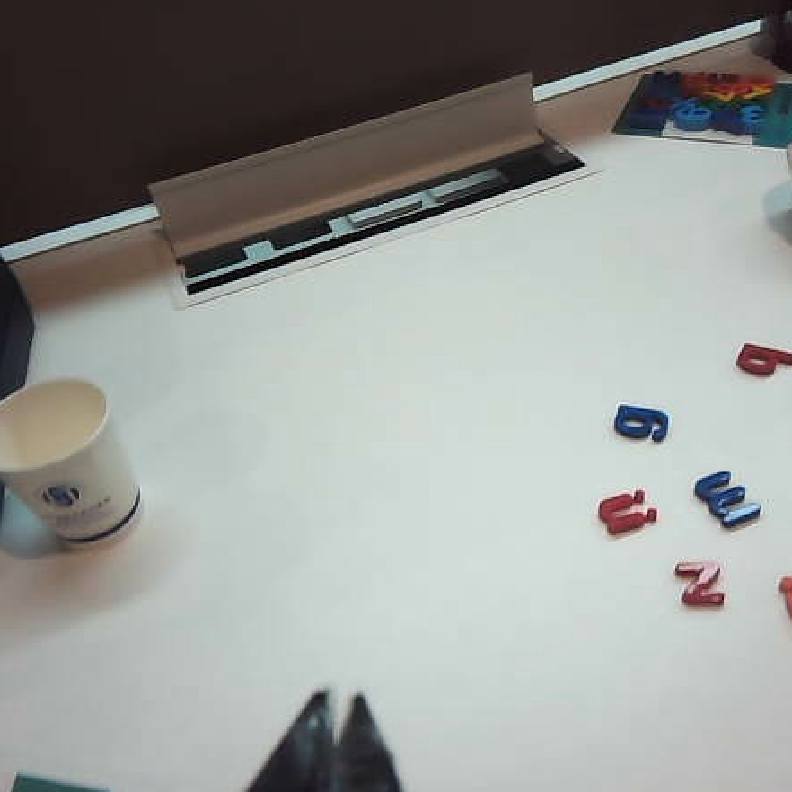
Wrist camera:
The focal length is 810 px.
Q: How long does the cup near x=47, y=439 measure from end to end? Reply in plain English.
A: Looks like 9.6 centimetres.
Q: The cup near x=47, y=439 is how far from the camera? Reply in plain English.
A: 47.7 centimetres from the camera.
